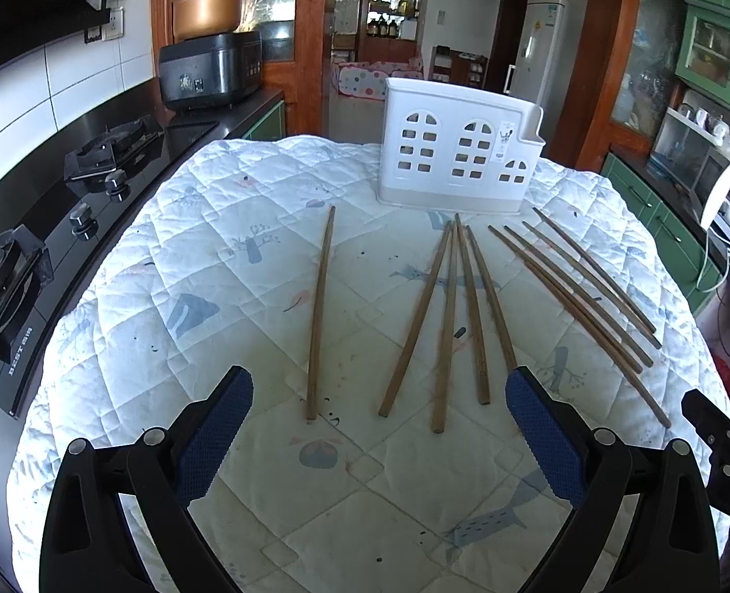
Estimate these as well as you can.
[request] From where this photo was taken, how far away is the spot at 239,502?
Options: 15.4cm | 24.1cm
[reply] 15.4cm
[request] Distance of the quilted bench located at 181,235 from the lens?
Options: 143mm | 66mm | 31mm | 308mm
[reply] 308mm
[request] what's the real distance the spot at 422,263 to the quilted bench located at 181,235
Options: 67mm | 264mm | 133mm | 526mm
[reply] 264mm
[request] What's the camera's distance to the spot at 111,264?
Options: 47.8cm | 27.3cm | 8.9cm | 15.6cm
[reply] 27.3cm
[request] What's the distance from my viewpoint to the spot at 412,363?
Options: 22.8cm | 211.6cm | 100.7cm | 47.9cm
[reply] 22.8cm
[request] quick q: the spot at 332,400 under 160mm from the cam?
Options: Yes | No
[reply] No
